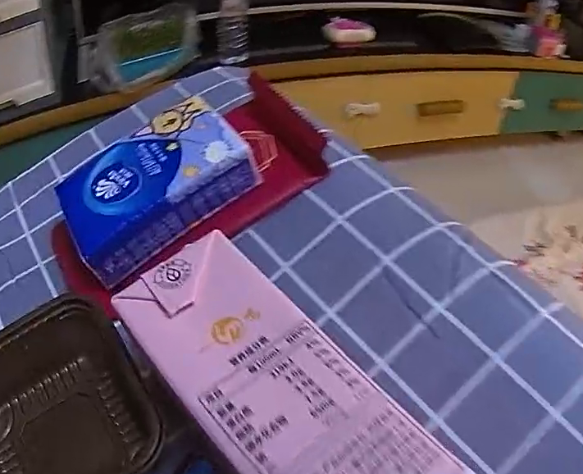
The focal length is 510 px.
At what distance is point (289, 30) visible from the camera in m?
1.263

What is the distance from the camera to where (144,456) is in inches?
4.92

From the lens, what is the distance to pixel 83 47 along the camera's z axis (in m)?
1.136

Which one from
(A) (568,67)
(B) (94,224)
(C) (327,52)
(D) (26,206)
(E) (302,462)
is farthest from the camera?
(A) (568,67)

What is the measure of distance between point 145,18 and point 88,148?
3.326ft

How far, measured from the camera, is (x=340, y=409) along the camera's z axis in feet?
0.356

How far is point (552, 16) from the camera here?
4.547 feet

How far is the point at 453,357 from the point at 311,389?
67 millimetres

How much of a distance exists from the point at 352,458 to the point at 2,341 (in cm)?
12.7

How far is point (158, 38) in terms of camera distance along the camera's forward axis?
1.077 metres

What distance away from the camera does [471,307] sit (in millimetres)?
166

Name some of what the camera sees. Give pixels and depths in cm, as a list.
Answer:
- blue tissue pack (161, 184): 18.9 cm
- pink drink carton (289, 395): 11.2 cm
- empty brown plastic tray (48, 419): 14.3 cm
- red tray (287, 150): 21.2 cm

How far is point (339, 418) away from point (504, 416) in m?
0.069

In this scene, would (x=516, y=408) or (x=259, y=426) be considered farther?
(x=516, y=408)

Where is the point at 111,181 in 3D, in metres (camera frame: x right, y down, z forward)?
(-0.073, -0.024, 0.195)

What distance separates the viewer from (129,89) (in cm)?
101.8

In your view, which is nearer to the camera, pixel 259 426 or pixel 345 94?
pixel 259 426

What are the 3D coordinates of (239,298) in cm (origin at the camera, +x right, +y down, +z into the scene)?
(-1.4, 1.6, 13.3)
